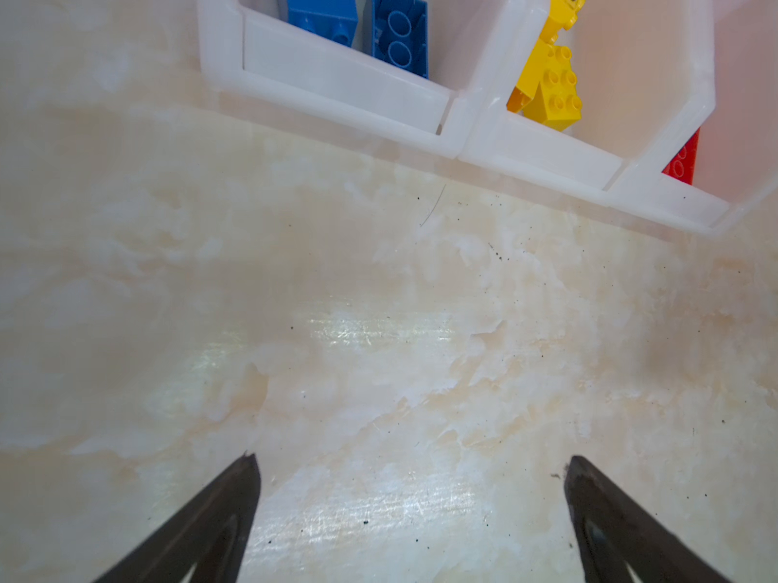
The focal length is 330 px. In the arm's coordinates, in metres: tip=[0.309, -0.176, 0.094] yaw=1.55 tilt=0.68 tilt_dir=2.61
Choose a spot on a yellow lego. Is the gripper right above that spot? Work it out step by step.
Yellow lego: at (556, 106)
Going straight down, the gripper lands at: (348, 406)
Gap right in the picture ≈ 0.124 m
Gap up in the picture ≈ 0.172 m
Picture right, in the arm's axes = (cos(yaw), sin(yaw)) = (cos(1.55), sin(1.55)) = (0.021, 1.000)
Picture up, in the arm's axes = (-sin(yaw), cos(yaw)) = (-1.000, 0.021)
Move = gap right × picture right + gap up × picture up = 0.124 × (0.021, 1.000) + 0.172 × (-1.000, 0.021) = (-0.169, 0.128) m
Target = tip + move = (0.309, -0.176) + (-0.169, 0.128) = (0.140, -0.048) m
Distance to move = √((-0.169)² + 0.128²) = 0.212 m
Lined up (within 0.02 m)? 0.212 ≥ 0.02, so no
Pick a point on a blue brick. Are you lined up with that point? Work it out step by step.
Blue brick: at (397, 43)
Going straight down, the gripper lands at: (348, 406)
Gap right in the picture ≈ 0.015 m
Gap up in the picture ≈ 0.177 m
Picture right, in the arm's axes = (cos(yaw), sin(yaw)) = (cos(1.55), sin(1.55)) = (0.021, 1.000)
Picture up, in the arm's axes = (-sin(yaw), cos(yaw)) = (-1.000, 0.021)
Move = gap right × picture right + gap up × picture up = 0.015 × (0.021, 1.000) + 0.177 × (-1.000, 0.021) = (-0.177, 0.019) m
Target = tip + move = (0.309, -0.176) + (-0.177, 0.019) = (0.132, -0.157) m
Distance to move = √((-0.177)² + 0.019²) = 0.178 m
Lined up (within 0.02 m)? 0.178 ≥ 0.02, so no
